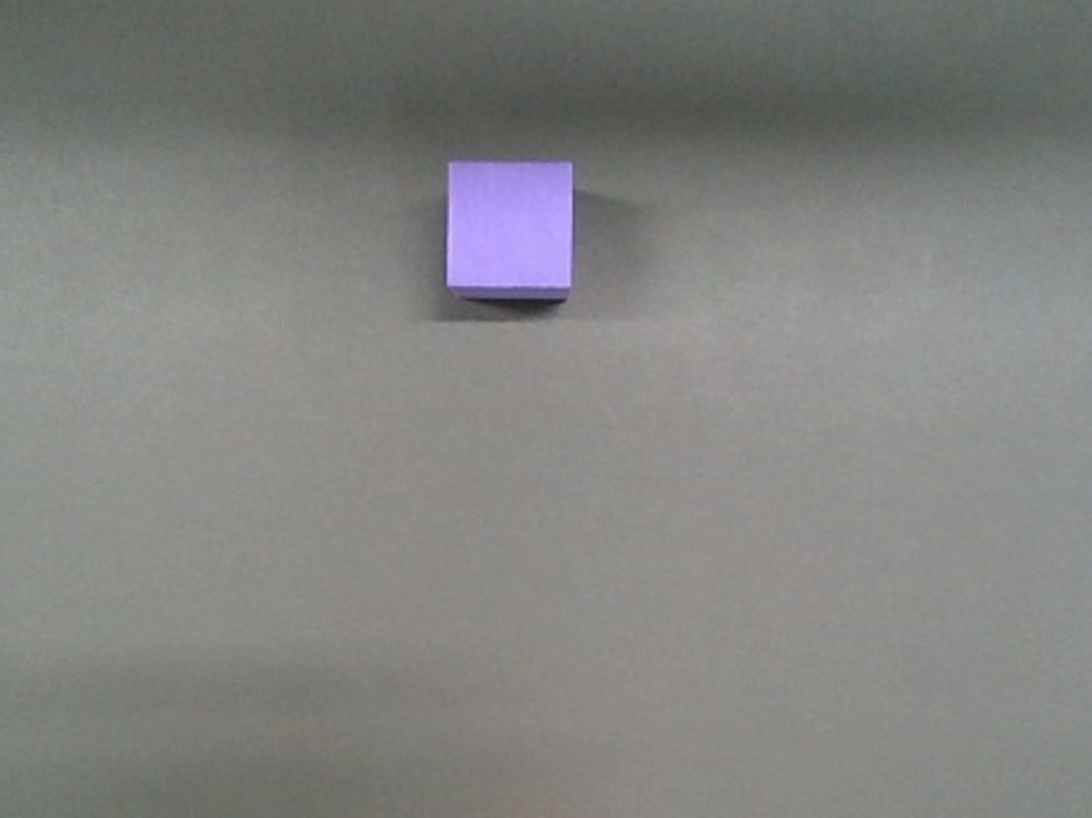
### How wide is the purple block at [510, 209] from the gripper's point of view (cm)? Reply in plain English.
Measured across, the purple block at [510, 209] comes to 6.0 cm.

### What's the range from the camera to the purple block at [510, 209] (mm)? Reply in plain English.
In this image, the depth of the purple block at [510, 209] is roughly 470 mm.

